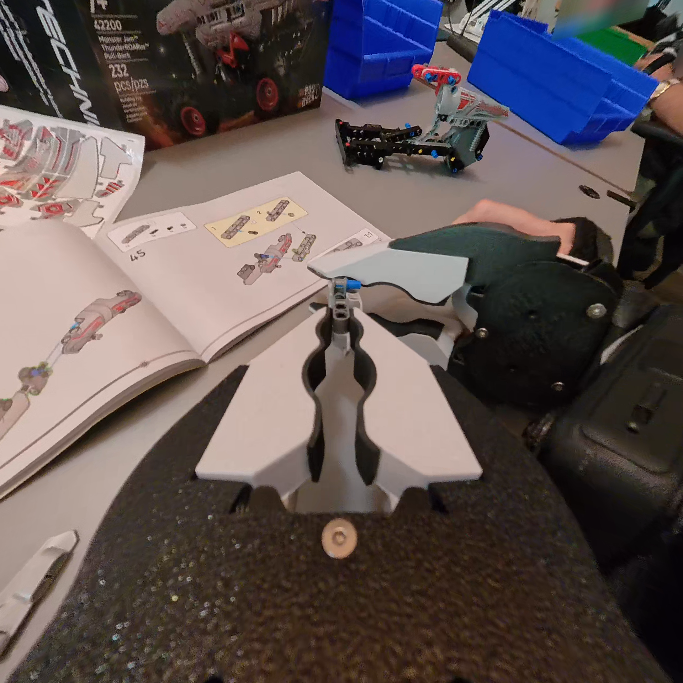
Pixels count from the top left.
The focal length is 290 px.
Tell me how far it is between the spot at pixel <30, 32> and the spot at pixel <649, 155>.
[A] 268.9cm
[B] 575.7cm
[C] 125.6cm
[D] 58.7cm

[C]

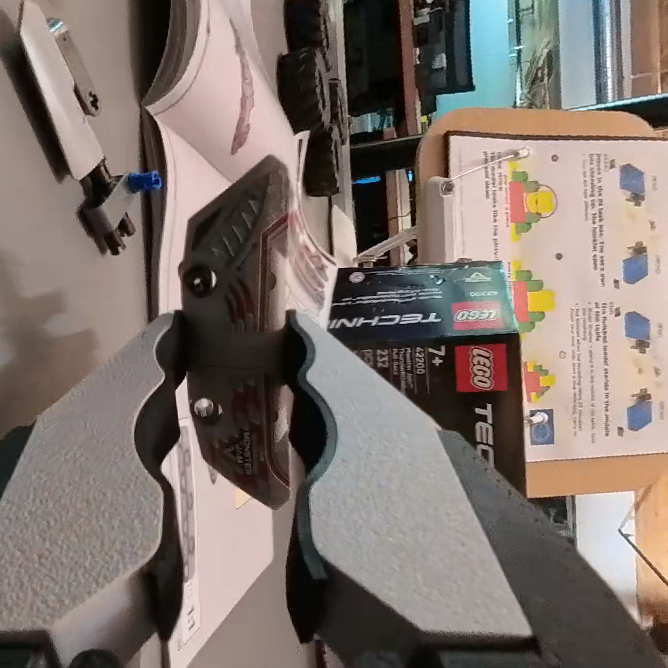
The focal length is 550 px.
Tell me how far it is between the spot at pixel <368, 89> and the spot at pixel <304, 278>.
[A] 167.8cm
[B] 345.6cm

[A]

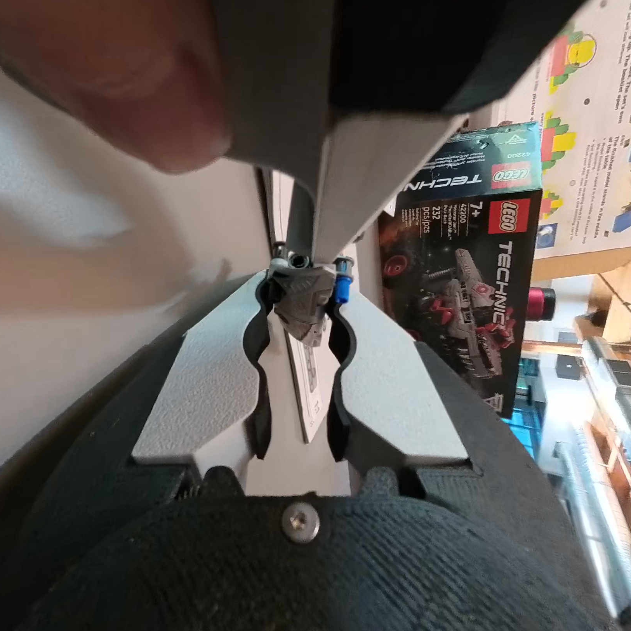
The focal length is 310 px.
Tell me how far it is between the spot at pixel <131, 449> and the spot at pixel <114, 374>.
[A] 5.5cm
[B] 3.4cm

[B]

